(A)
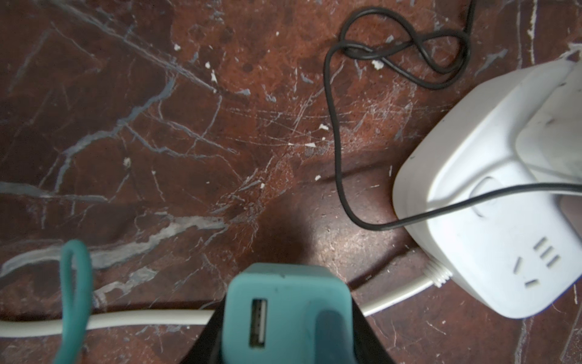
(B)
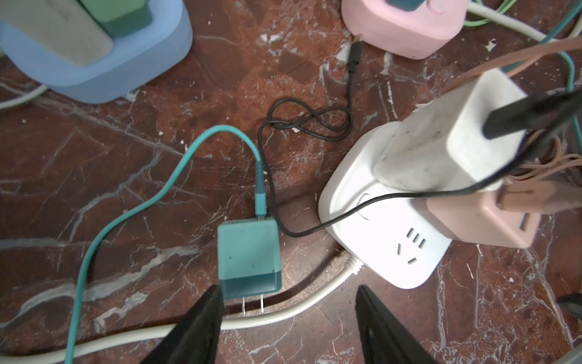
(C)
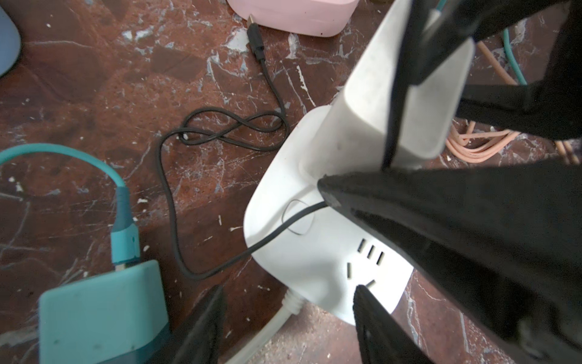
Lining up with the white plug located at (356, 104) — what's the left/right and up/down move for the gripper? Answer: 1.9 centimetres right / 8.0 centimetres up
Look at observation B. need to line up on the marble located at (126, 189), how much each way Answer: 11.5 centimetres left / 1.8 centimetres up
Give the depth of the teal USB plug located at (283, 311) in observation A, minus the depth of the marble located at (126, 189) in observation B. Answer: -8.3 centimetres
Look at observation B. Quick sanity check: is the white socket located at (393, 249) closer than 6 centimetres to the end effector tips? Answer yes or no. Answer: No
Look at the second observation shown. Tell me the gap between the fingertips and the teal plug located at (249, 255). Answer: 4.7 centimetres
